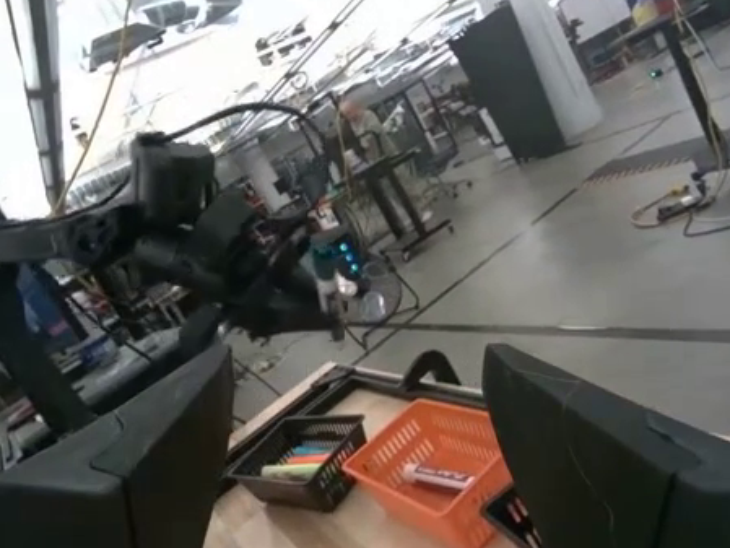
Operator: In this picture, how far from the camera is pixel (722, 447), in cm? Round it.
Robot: 7 centimeters
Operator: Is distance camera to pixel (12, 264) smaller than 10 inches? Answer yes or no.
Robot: no
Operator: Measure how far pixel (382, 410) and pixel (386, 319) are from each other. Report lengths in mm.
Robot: 2966 millimeters
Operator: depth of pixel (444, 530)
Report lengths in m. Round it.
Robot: 0.41 meters
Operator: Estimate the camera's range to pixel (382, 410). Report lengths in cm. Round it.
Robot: 70 centimeters
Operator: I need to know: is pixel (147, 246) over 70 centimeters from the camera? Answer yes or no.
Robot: no
